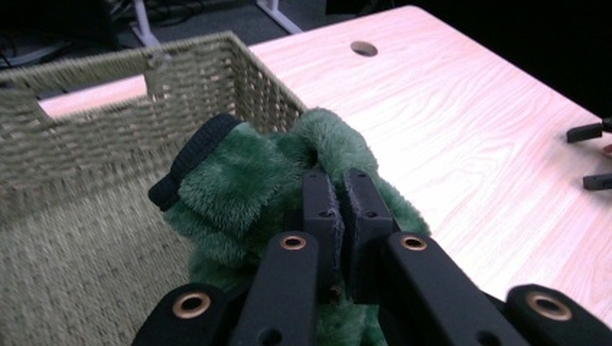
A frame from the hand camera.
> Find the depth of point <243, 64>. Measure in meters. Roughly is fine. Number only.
0.30
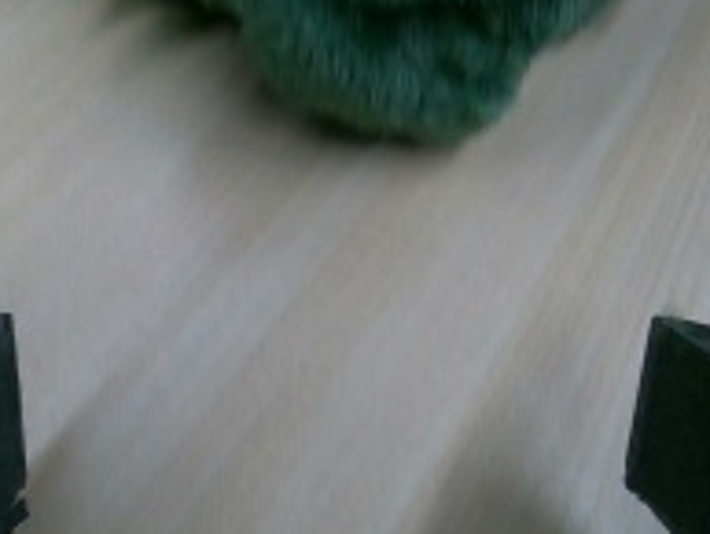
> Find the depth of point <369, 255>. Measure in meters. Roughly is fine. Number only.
0.13
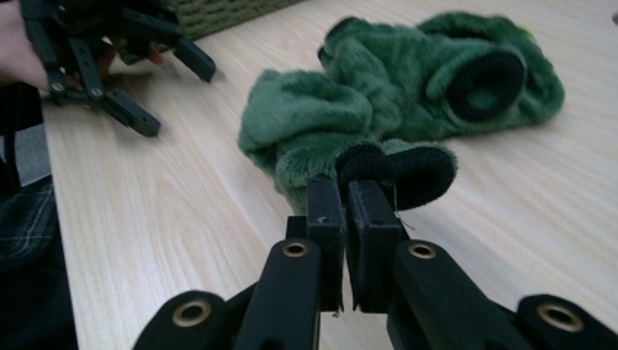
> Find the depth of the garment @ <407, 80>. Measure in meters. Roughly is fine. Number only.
0.21
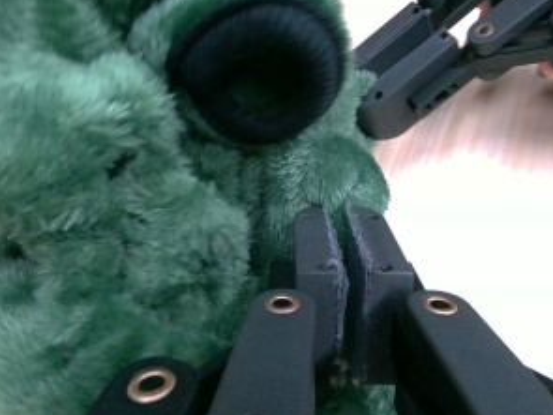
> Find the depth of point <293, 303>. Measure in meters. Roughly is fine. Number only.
0.07
